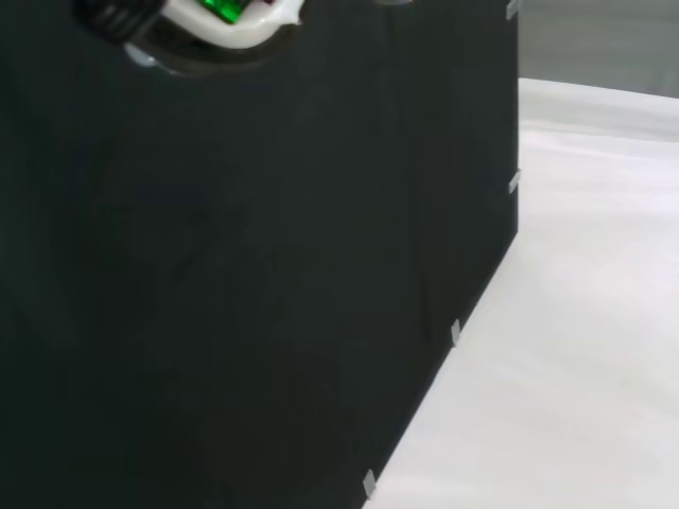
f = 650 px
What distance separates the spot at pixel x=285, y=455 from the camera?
approximately 0.617 m
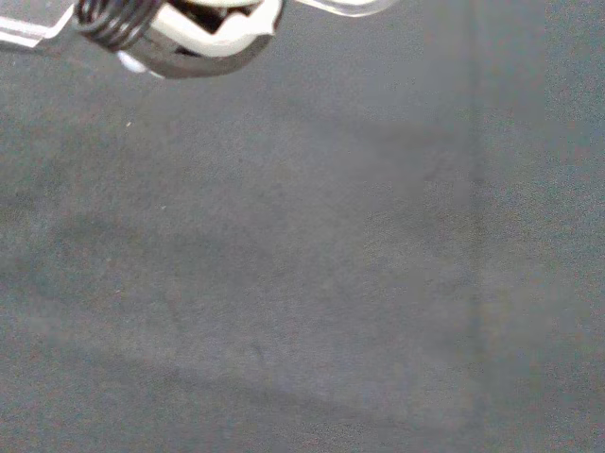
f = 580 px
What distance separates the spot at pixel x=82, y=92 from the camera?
approximately 0.289 m
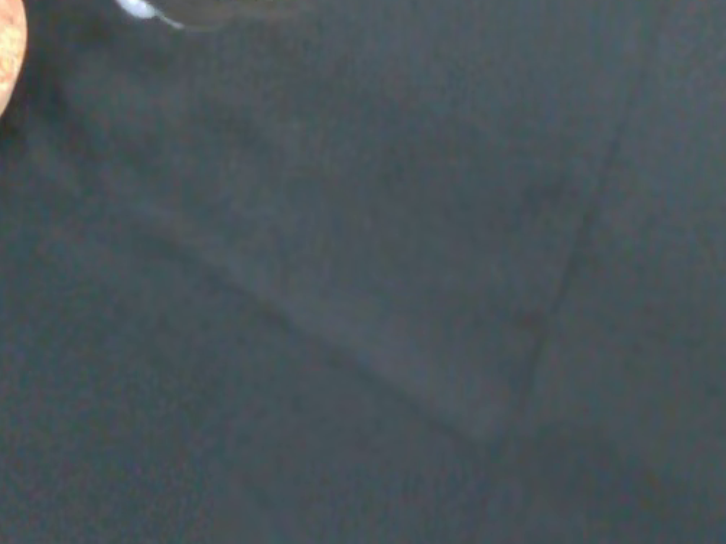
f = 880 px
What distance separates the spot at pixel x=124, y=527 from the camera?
approximately 0.292 m
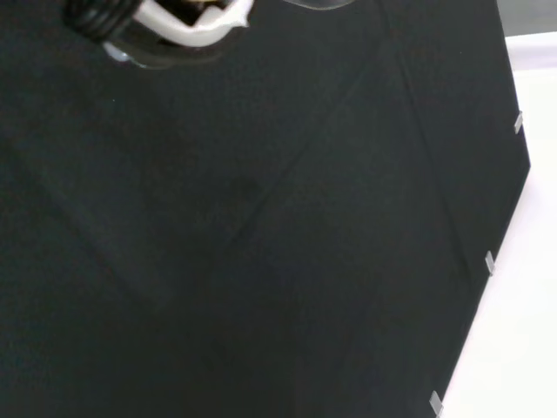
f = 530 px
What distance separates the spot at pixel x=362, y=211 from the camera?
approximately 0.580 m
